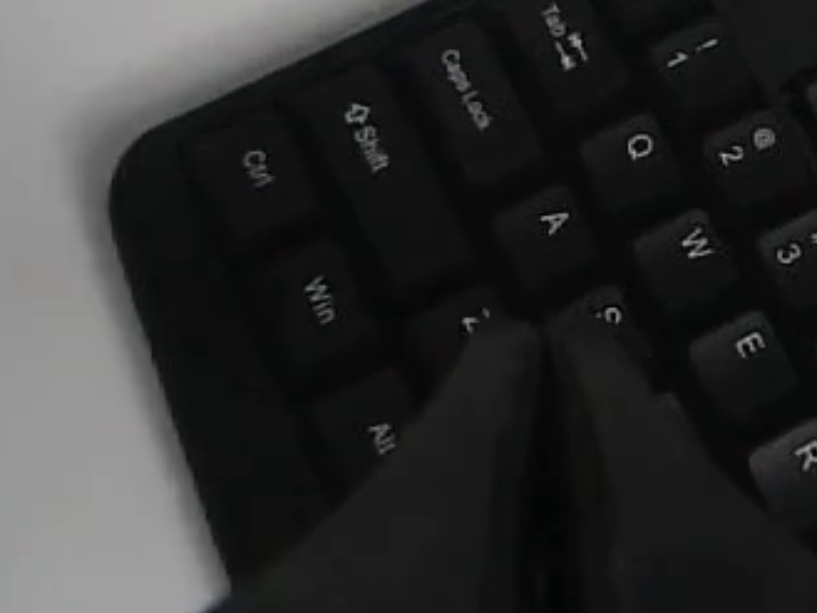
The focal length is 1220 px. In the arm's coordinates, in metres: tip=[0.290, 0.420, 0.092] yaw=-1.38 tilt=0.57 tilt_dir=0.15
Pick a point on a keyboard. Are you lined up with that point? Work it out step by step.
Keyboard: pixel (681, 130)
Where the gripper would land: (509, 437)
Gap right in the picture ~ 0.028 m
Gap up in the picture ~ 0.052 m
Picture right, in the arm's axes = (cos(yaw), sin(yaw)) = (cos(-1.38), sin(-1.38)) = (0.190, -0.982)
Picture up, in the arm's axes = (-sin(yaw), cos(yaw)) = (0.982, 0.190)
Move = gap right * picture right + gap up * picture up = 0.028 * (0.190, -0.982) + 0.052 * (0.982, 0.190) = (0.056, -0.018) m
Target = tip + move = (0.290, 0.420) + (0.056, -0.018) = (0.346, 0.402) m
Length of the move = sqrt(0.056**2 + (-0.018)**2) = 0.059 m
Lined up (within 0.02 m)? 0.059 >= 0.02, so no
